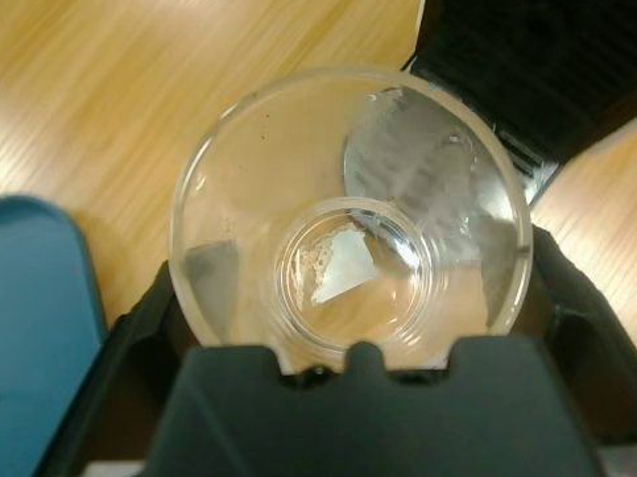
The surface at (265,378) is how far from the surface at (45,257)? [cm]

About 20.5 centimetres.

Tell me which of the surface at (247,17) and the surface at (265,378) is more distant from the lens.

The surface at (247,17).

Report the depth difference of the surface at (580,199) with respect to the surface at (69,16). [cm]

About -4.3 centimetres.

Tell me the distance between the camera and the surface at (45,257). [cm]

About 21.2 centimetres.

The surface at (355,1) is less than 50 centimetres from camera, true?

Yes.

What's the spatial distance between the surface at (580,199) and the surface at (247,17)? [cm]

About 19.9 centimetres.

